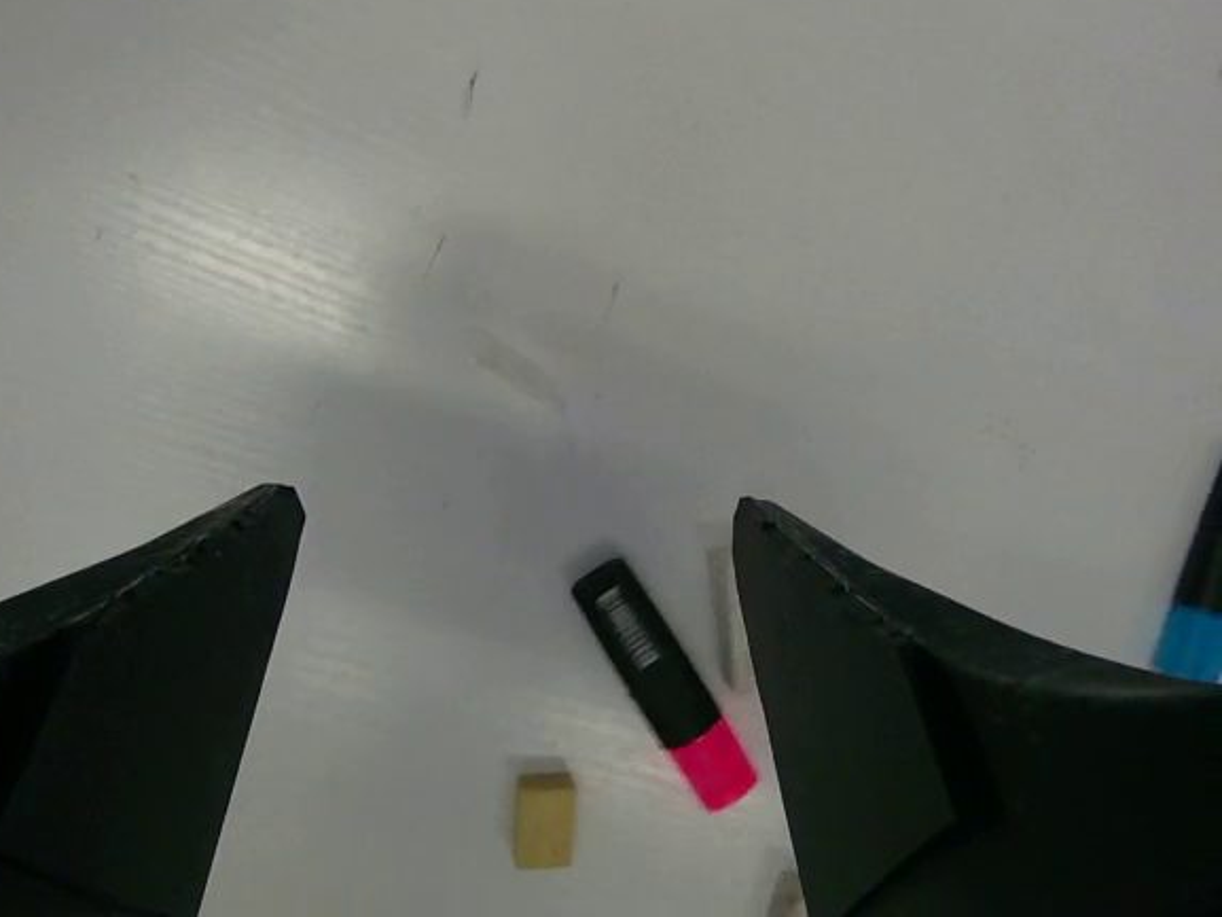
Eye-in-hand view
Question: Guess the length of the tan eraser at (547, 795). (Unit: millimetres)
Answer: About 35 mm

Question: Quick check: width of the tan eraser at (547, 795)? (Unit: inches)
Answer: About 0.9 in

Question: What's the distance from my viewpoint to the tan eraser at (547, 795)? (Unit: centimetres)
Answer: About 30.8 cm

